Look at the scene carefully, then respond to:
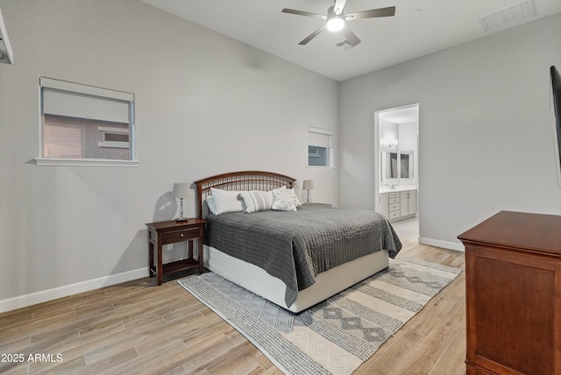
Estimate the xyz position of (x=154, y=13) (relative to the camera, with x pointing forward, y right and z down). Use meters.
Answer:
(3.19, -1.57, -2.17)

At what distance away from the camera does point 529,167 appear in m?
3.53

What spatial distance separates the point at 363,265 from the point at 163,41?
3.69 m

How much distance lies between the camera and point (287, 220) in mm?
2896

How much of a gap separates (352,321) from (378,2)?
11.5ft

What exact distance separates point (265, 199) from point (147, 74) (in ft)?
7.16

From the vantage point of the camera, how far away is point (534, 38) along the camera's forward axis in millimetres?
3451

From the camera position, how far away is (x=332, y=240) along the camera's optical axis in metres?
2.52

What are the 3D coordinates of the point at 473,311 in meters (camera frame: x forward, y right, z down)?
(1.35, 1.02, 0.66)

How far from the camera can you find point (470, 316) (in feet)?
4.47

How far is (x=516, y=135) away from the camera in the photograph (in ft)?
11.9

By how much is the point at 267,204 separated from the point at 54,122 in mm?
2573

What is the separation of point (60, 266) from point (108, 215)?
2.11 feet

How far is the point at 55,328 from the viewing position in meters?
2.10

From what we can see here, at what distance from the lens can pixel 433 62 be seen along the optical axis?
14.4 feet

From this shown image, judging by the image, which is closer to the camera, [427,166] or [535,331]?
[535,331]

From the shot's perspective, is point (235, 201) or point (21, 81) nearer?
point (21, 81)

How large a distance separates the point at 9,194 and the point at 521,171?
6.03 meters

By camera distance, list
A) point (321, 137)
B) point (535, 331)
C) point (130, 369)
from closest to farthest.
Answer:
point (535, 331)
point (130, 369)
point (321, 137)

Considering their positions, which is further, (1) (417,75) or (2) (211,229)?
(1) (417,75)

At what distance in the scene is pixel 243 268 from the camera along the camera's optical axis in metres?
2.74

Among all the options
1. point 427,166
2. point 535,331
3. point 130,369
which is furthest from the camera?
point 427,166

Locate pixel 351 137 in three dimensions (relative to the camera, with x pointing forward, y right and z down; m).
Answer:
(5.68, 1.59, -1.10)
